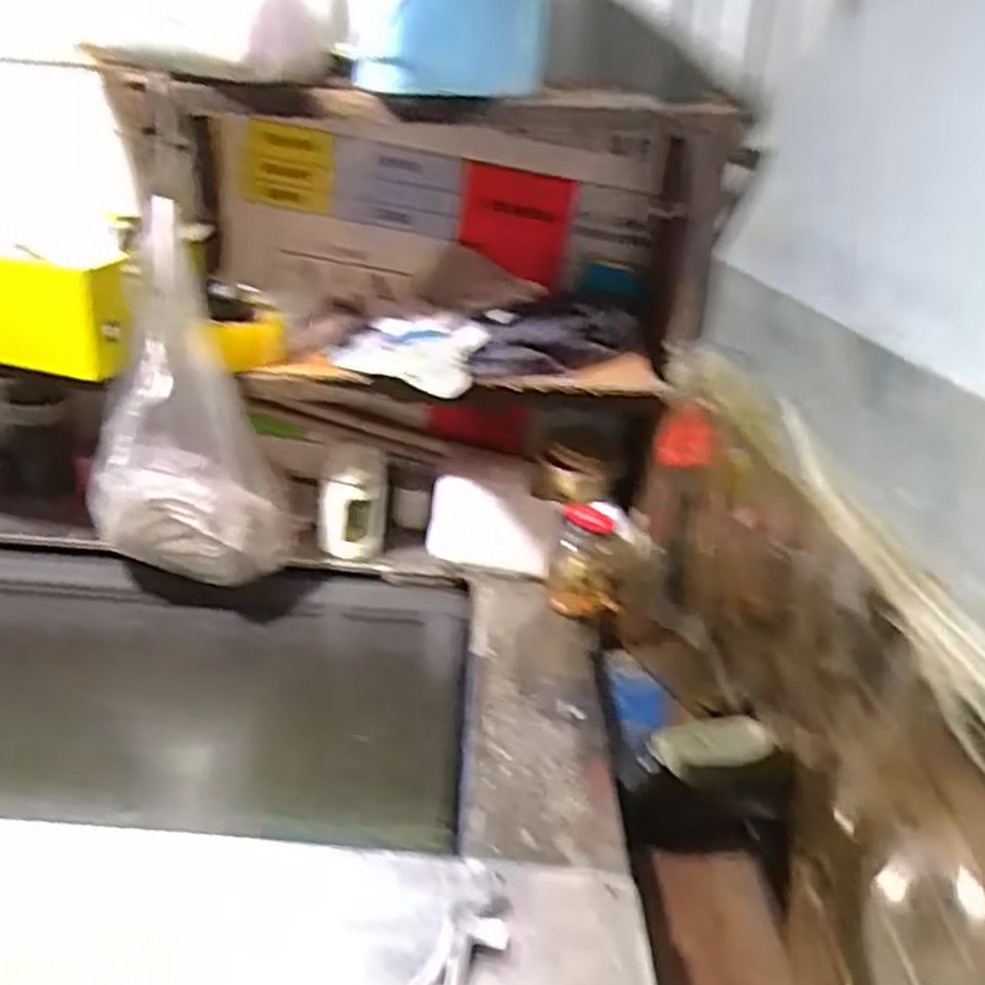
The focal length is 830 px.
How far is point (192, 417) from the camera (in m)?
0.815
